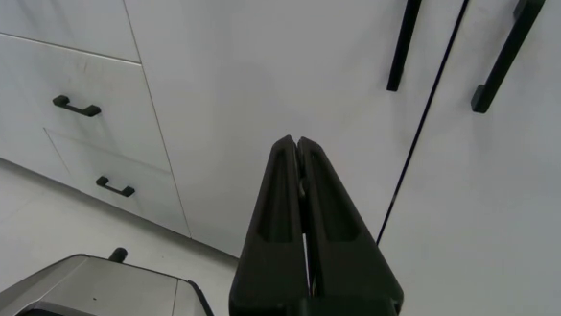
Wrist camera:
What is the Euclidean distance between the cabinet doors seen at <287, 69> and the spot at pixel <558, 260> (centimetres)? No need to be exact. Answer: 38
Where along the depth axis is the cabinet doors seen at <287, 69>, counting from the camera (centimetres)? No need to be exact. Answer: 37
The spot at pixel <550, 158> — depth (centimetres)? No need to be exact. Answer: 30
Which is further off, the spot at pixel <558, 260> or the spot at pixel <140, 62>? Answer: spot at pixel <140, 62>
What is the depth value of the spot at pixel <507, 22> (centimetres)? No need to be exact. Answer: 25
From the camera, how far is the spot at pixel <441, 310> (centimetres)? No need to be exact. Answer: 51
